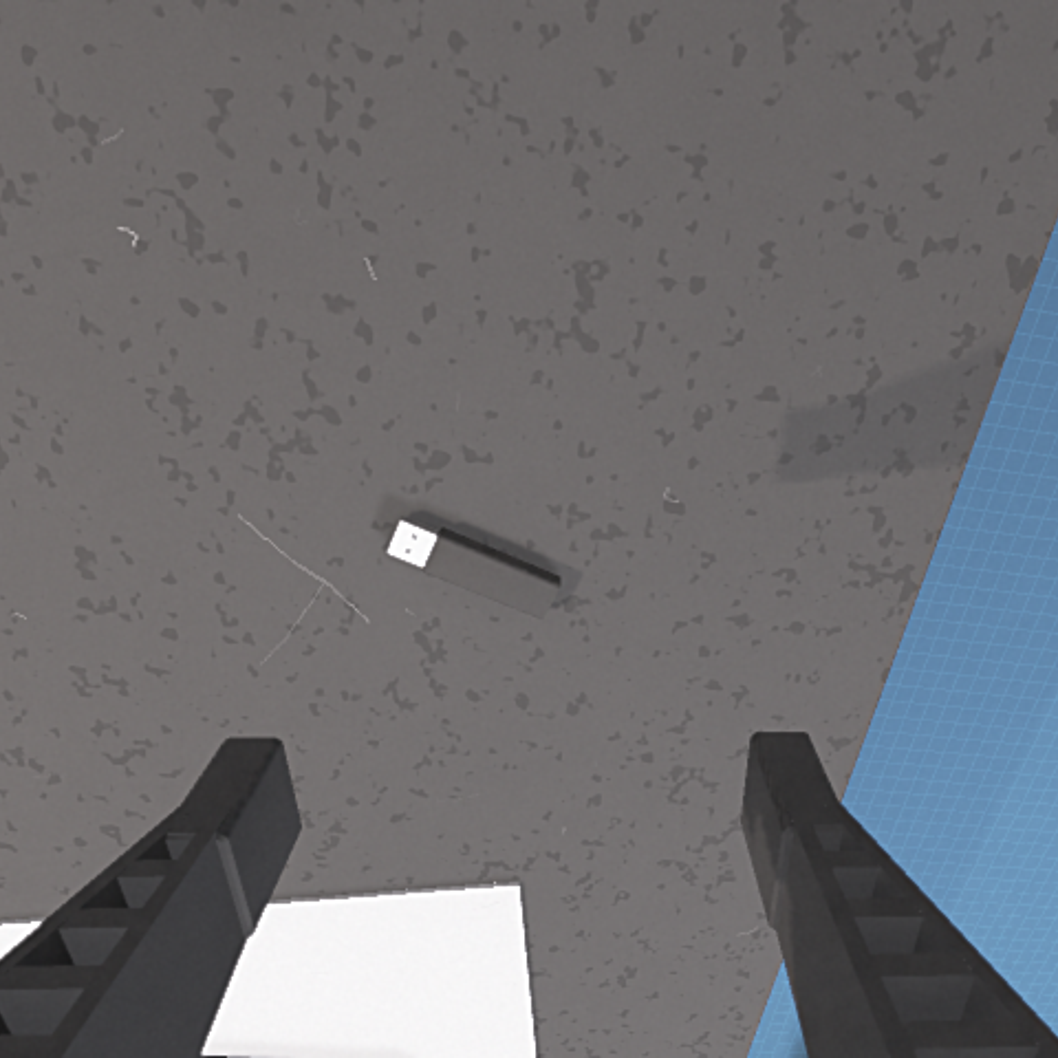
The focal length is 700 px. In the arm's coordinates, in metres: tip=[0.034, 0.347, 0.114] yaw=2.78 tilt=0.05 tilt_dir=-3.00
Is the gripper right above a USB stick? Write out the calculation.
USB stick: at (477, 567)
Spot straight below the gripper: (530, 521)
Error right in the picture ≈ -0.017 m
Error up in the picture ≈ -0.012 m
Picture right, in the arm's axes = (cos(yaw), sin(yaw)) = (cos(2.78), sin(2.78)) = (-0.935, 0.354)
Picture up, in the arm's axes = (-sin(yaw), cos(yaw)) = (-0.354, -0.935)
Move = error right * picture right + error up * picture up = -0.017 * (-0.935, 0.354) + (-0.012) * (-0.354, -0.935) = (0.020, 0.005) m
New position = tip + move = (0.034, 0.347) + (0.020, 0.005) = (0.054, 0.352) m
Length of the move = sqrt(0.020^2 + 0.005^2) = 0.021 m
Lined up (within 0.02 m)? 0.021 >= 0.02, so no
